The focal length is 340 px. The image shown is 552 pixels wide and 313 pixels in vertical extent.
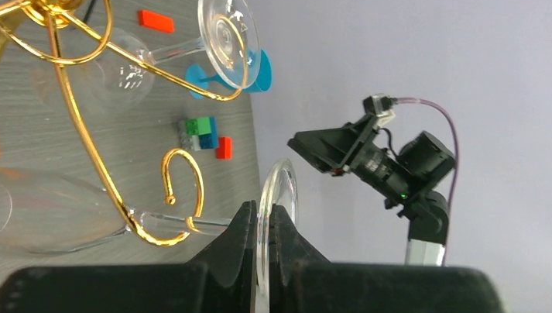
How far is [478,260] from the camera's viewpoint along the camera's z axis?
822 millimetres

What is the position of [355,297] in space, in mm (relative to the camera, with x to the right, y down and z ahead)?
(7, 13, 31)

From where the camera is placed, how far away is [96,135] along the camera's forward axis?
0.50 metres

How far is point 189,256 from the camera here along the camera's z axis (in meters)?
0.68

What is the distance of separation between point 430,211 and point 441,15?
50.0 centimetres

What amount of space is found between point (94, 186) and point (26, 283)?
1.744 ft

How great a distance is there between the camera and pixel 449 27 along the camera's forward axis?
2.515 feet

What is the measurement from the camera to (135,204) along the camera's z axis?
56.3 centimetres

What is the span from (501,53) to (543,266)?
0.49m

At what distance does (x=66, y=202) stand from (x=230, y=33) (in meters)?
0.38

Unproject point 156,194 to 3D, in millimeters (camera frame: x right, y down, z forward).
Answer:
(-221, 71, 608)

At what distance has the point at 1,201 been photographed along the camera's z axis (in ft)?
1.25

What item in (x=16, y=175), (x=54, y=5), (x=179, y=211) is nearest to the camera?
(x=54, y=5)

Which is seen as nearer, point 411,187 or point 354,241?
point 411,187

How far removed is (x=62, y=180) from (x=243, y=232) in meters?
0.46

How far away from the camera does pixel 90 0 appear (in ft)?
1.66

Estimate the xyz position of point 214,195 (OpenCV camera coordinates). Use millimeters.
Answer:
(-144, 91, 770)

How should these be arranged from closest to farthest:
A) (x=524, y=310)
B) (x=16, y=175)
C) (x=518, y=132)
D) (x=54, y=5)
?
(x=54, y=5) < (x=16, y=175) < (x=518, y=132) < (x=524, y=310)

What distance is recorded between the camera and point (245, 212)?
11.9cm

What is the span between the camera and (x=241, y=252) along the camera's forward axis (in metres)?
0.08

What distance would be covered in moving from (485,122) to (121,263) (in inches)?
31.57

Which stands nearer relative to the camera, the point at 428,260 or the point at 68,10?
the point at 68,10

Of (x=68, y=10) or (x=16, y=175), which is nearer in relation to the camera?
(x=68, y=10)
